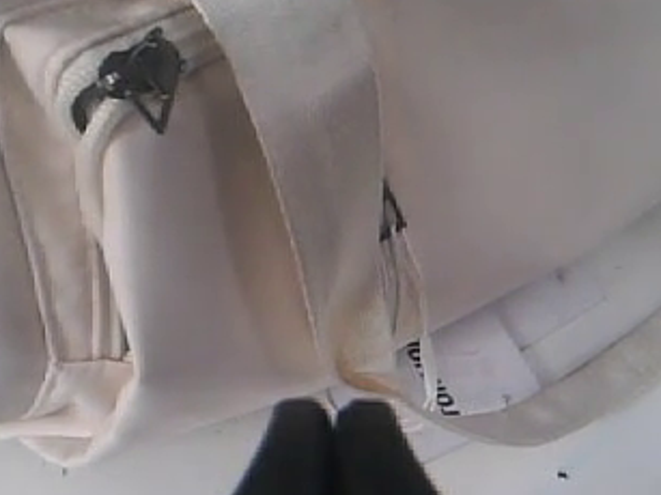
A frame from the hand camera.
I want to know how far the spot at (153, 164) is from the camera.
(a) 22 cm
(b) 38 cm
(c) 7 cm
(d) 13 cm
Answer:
a
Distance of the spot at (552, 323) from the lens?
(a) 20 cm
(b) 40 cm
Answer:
b
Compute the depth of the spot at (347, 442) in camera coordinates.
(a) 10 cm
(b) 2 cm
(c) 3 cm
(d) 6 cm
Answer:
a
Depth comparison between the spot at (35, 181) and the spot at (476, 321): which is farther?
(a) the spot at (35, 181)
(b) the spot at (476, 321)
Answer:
b
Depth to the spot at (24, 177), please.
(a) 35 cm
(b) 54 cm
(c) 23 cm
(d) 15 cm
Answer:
c
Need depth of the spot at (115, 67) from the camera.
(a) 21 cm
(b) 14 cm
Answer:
a
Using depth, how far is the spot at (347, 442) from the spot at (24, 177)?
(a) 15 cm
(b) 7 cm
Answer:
a
